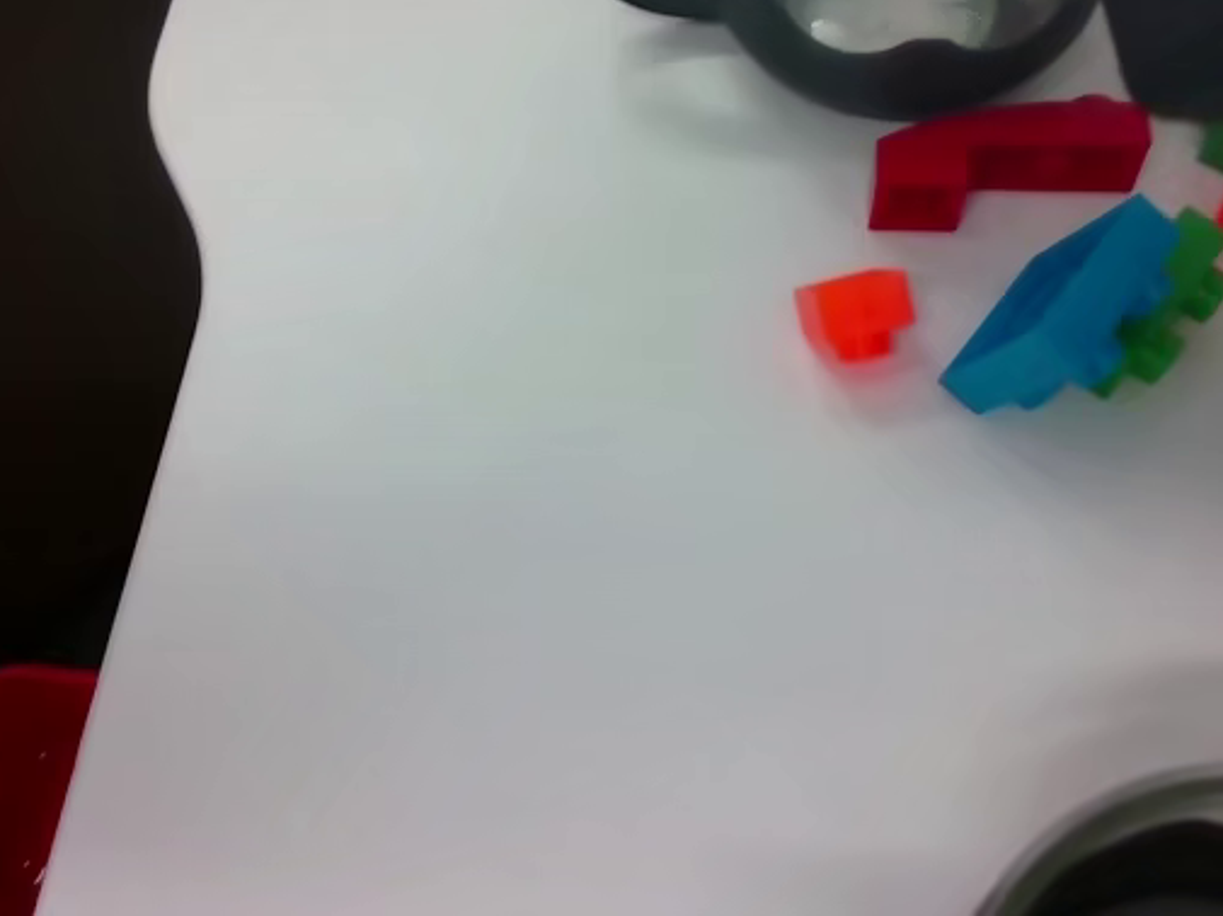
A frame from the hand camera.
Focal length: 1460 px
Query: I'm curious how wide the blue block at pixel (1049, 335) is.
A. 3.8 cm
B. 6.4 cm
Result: A
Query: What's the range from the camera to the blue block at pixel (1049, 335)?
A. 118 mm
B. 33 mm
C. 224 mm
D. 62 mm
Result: C
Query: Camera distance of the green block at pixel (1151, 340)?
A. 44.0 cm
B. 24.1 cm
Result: B
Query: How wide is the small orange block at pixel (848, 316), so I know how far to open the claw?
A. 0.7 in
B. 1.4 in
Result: A
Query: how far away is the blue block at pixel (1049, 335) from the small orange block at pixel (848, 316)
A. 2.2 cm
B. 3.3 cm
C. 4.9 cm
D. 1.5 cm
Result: B
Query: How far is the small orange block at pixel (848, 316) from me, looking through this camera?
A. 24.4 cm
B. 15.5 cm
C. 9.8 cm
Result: A
